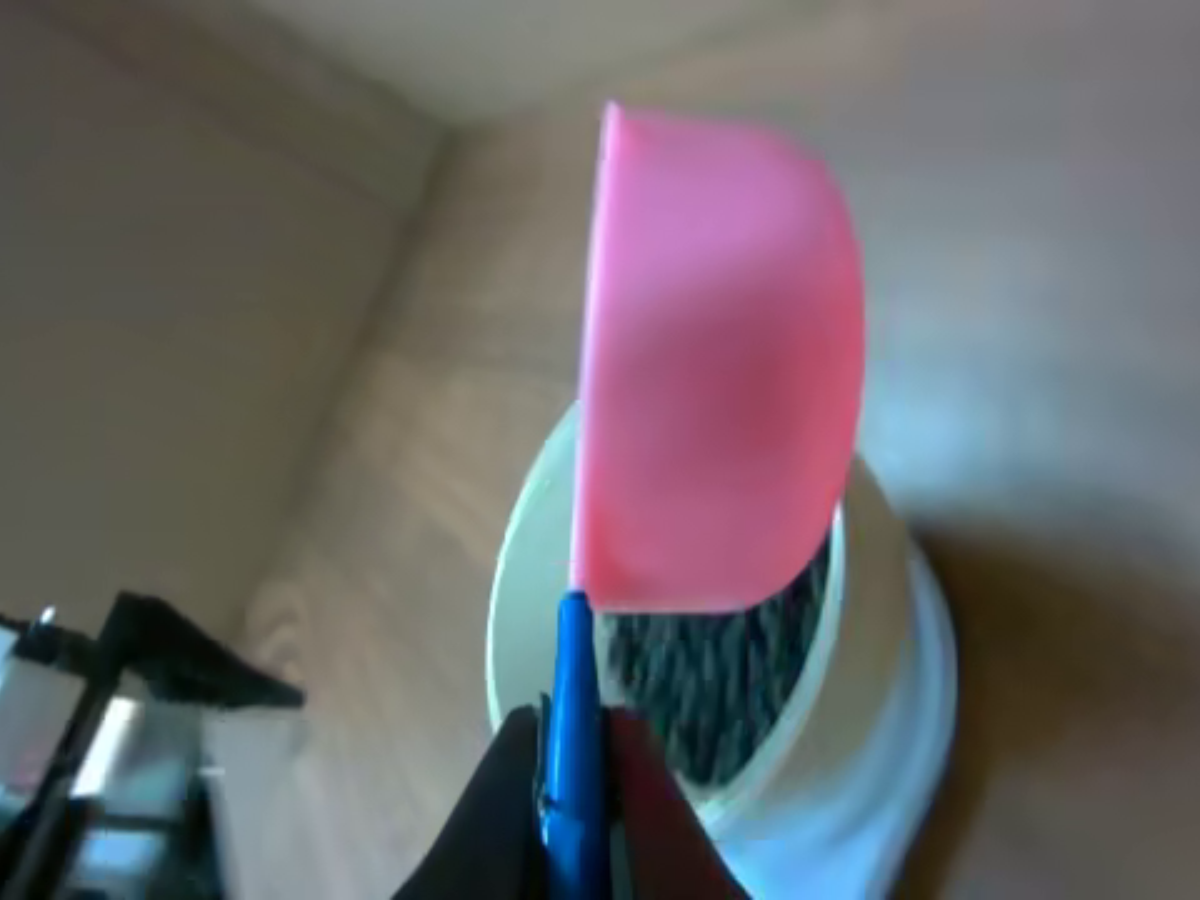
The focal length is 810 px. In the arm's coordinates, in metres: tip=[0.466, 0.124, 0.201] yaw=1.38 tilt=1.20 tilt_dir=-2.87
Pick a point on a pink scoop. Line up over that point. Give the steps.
Pink scoop: at (721, 371)
Where the gripper would land: (1180, 863)
Gap right in the picture ≈ 0.027 m (as if seen from straight overhead; perspective puts the point's pixel left of the landing spot)
Gap up in the picture ≈ 0.040 m
Picture right, in the arm's axes = (cos(yaw), sin(yaw)) = (cos(1.38), sin(1.38)) = (0.190, 0.982)
Picture up, in the arm's axes = (-sin(yaw), cos(yaw)) = (-0.982, 0.190)
Move = gap right · picture right + gap up · picture up = 0.027 · (0.190, 0.982) + 0.040 · (-0.982, 0.190) = (-0.034, 0.034) m
Goal = tip + move = (0.466, 0.124) + (-0.034, 0.034) = (0.432, 0.158) m
Distance to move = √((-0.034)² + 0.034²) = 0.048 m
Already lined up (within 0.02 m)? 0.048 ≥ 0.02, so no
